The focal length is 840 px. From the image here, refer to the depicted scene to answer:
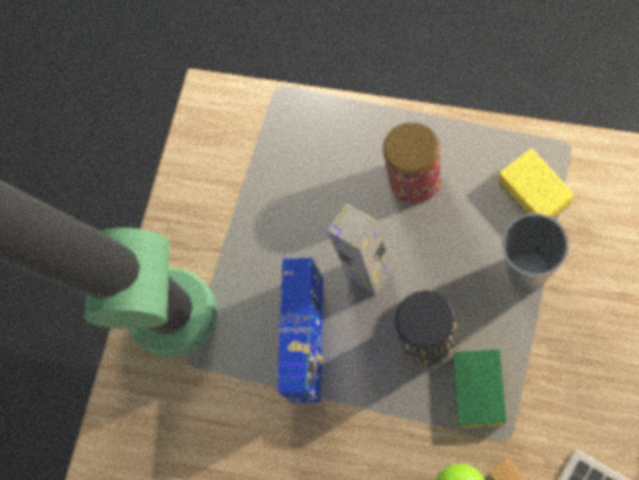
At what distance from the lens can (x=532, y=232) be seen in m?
1.064

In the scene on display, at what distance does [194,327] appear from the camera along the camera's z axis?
1122mm

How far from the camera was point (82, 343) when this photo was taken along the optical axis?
1919mm

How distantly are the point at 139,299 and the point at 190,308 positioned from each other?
0.541 ft

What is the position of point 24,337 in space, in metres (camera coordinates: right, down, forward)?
(-0.648, 0.217, 1.945)

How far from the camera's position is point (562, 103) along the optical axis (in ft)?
6.335

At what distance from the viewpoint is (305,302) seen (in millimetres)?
1049

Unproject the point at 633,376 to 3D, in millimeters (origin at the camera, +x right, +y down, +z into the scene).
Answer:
(406, 177, 1043)

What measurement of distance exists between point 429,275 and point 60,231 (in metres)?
0.489

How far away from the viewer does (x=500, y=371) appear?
1049mm

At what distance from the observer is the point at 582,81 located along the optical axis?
1.941 metres

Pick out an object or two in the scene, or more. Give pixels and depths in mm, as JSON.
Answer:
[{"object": "box", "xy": [360, 248], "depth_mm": 954}, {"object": "sponge", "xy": [535, 187], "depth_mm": 1111}, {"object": "can", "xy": [412, 161], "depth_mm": 1071}]

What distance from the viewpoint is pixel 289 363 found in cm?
102.7
